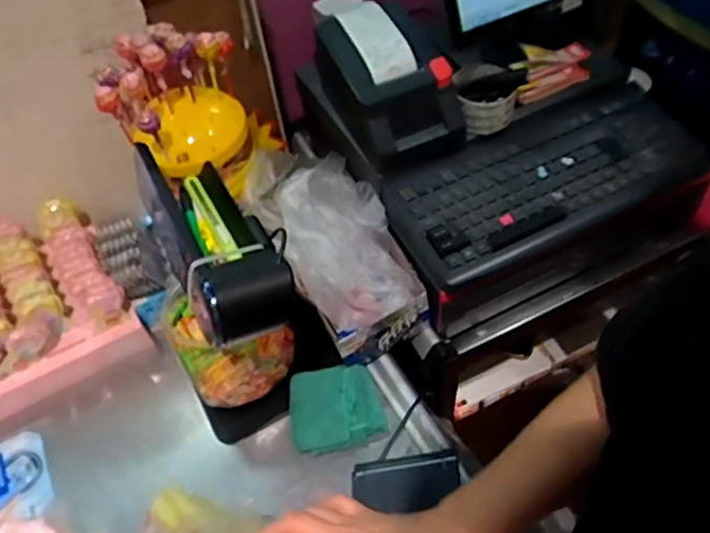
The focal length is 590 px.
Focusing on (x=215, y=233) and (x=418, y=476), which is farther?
(x=215, y=233)

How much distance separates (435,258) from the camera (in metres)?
0.666

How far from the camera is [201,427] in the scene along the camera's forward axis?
0.720 m

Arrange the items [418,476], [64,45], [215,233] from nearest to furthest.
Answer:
[418,476] → [215,233] → [64,45]

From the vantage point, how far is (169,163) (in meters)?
0.651

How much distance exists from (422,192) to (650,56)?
0.489m

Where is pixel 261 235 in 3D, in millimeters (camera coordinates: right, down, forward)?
(-91, -30, 575)

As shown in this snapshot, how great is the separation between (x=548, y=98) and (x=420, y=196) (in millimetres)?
238

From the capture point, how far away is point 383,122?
26.62 inches

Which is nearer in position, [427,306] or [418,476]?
[418,476]

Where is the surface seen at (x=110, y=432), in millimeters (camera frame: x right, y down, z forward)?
(-289, 197, 699)

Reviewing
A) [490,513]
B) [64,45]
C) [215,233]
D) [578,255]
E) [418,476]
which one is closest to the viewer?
[490,513]

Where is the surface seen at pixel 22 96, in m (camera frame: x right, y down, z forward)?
(-0.371, -0.189, 0.664)

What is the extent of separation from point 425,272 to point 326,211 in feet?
0.502

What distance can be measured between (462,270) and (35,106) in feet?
1.701

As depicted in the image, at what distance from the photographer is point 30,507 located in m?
0.672

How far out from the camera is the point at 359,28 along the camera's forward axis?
2.387 feet

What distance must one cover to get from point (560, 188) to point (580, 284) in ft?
0.484

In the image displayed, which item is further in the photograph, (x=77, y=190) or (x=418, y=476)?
(x=77, y=190)

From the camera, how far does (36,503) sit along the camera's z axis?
0.673 metres

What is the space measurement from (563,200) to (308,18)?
0.495 metres

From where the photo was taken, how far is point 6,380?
708 mm

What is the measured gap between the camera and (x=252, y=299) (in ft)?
1.644
